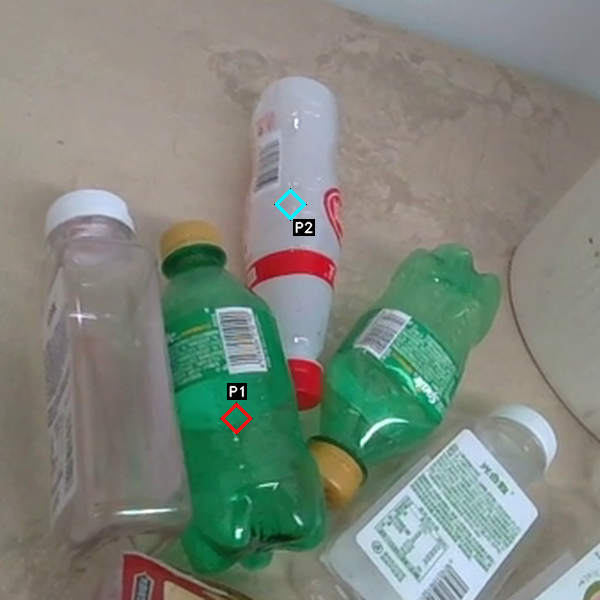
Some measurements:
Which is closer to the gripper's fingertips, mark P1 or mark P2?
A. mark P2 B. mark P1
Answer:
B. mark P1
